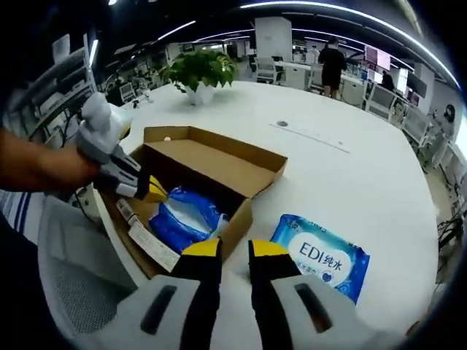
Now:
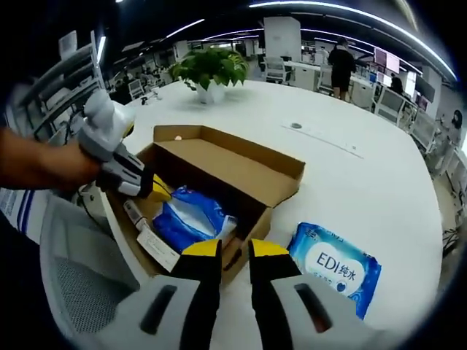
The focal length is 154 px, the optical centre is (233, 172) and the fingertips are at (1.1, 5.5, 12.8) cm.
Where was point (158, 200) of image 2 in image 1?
[154, 200]
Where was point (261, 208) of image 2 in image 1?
[241, 200]
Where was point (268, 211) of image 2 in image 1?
[247, 202]
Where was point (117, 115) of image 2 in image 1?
[114, 118]
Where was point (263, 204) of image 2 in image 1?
[243, 196]
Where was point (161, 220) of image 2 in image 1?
[157, 220]
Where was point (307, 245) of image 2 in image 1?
[289, 235]
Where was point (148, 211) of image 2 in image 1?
[142, 210]
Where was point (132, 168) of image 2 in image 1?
[129, 169]
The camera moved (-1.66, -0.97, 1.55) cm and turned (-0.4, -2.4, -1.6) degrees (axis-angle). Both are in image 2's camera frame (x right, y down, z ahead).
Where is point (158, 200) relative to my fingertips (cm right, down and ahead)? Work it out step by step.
Same point in image 1: (154, 200)
Lens distortion: too large to triangulate
Depth ≈ 22.7 cm
Right of the camera ≈ -12.2 cm
Down from the camera ≈ 4.5 cm
Offset = (right, down, depth) − fingertips = (-12.2, 4.5, 22.7) − (1.1, 5.5, 12.8) = (-13.3, -1.0, 9.9) cm
Between the fingers? no
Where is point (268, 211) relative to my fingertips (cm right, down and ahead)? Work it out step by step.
Same point in image 1: (247, 202)
Lens distortion: too large to triangulate
Depth ≈ 17.5 cm
Right of the camera ≈ 4.1 cm
Down from the camera ≈ 4.7 cm
Offset = (right, down, depth) − fingertips = (4.1, 4.7, 17.5) − (1.1, 5.5, 12.8) = (3.0, -0.8, 4.7) cm
Between the fingers? no
